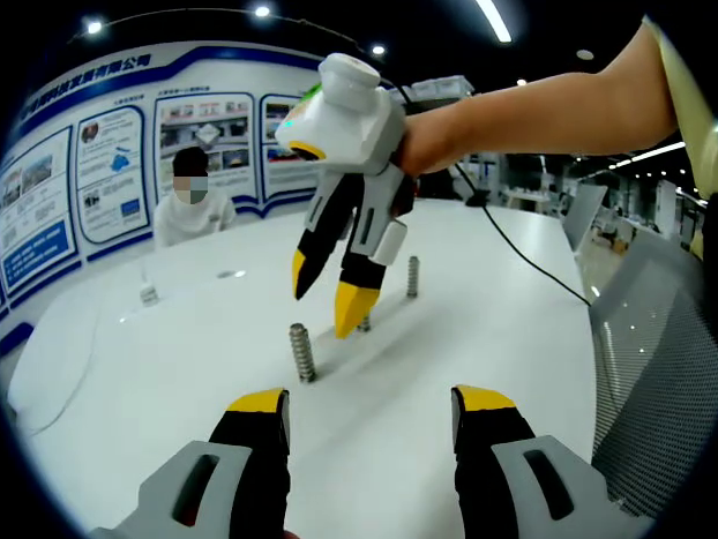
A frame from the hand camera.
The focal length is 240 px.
> the depth at pixel (439, 358), in millimeters?
222 mm.
> Give the 3D distance separating pixel (288, 181) and pixel (417, 224). Use millimeters.
1909 mm.
> Pixel (288, 181) vs pixel (493, 297), which is nearer the lens?
Pixel (493, 297).
> What's the z-distance of pixel (338, 478) from the camera, in millimeters?
115 mm.
> Which object has the greater depth, pixel (225, 98) or pixel (520, 284)?
Pixel (225, 98).
> How far from pixel (493, 297) is pixel (338, 478), in millimeters?
318 mm.
> what depth is pixel (417, 224) at
Use millimeters.
818 mm.
> I'm wondering how far pixel (225, 98) is from pixel (439, 358). Use millimeters.
2447 mm.
